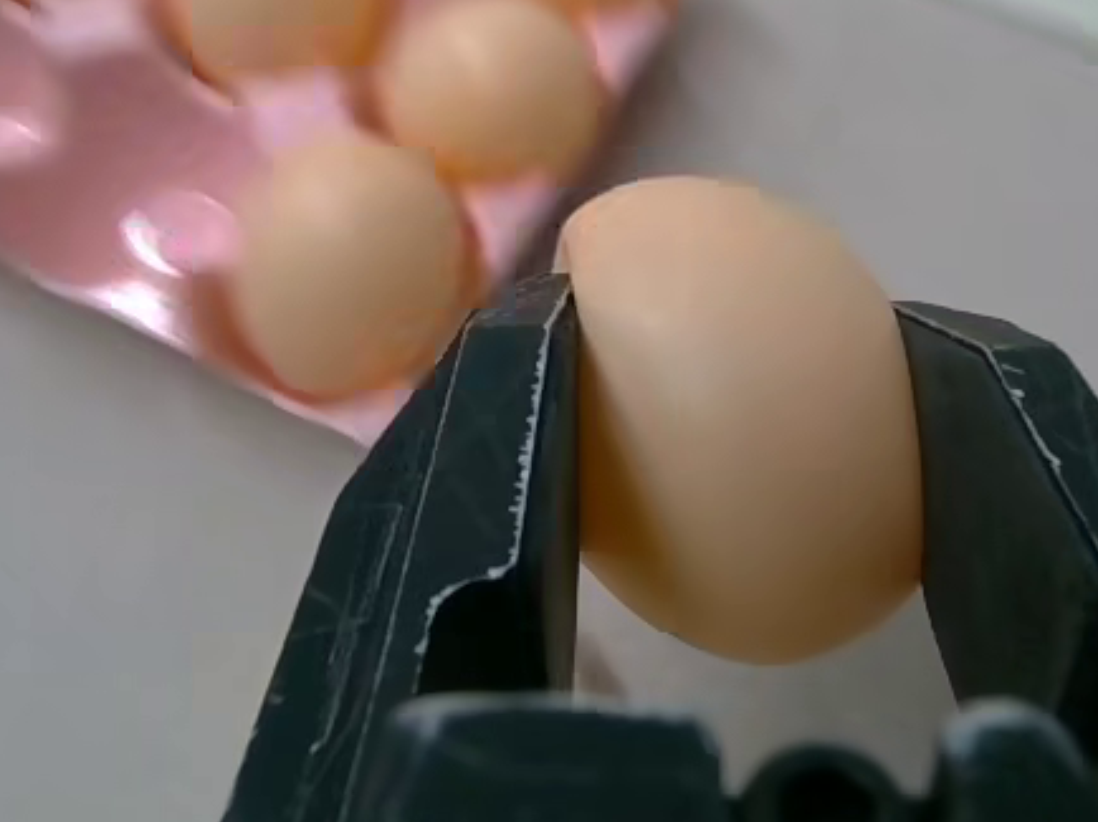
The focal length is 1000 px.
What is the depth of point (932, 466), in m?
0.087
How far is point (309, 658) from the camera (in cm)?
6.0
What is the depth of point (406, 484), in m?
0.067
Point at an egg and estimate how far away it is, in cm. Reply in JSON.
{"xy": [740, 408], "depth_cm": 8.4}
